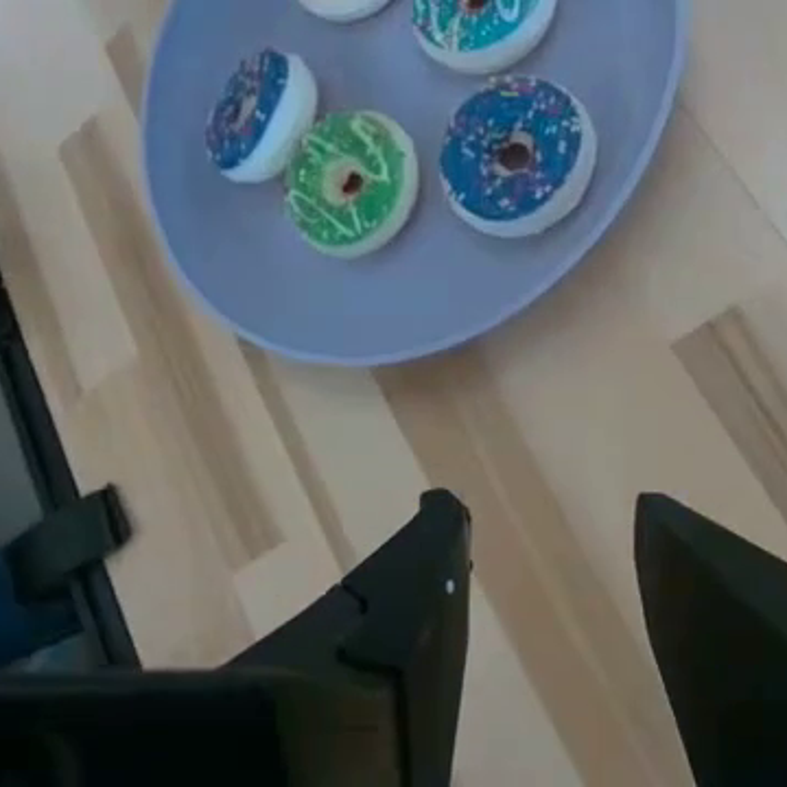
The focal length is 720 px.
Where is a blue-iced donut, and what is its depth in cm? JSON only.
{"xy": [519, 141], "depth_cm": 21.5}
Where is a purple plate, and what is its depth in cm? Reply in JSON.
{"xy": [374, 309], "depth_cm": 23.2}
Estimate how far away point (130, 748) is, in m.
0.036
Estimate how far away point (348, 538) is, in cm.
24.2
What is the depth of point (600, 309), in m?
0.220
